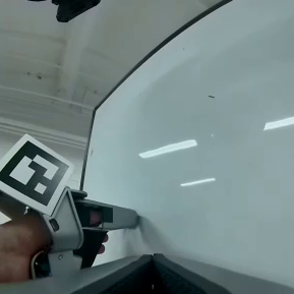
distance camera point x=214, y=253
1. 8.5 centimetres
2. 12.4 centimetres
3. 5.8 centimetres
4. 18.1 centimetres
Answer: 2.
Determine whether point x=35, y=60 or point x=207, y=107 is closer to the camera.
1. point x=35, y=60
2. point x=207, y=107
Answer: 2.
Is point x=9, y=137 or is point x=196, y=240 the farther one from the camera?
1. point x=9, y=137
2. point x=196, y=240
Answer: 1.
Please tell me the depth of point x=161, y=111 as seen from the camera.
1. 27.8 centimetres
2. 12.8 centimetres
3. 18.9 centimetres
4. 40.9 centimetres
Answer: 1.
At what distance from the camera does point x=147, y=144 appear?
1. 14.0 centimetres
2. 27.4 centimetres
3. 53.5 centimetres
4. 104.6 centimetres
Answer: 2.
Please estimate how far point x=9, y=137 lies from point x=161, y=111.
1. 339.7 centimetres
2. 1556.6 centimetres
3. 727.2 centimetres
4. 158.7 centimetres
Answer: 1.
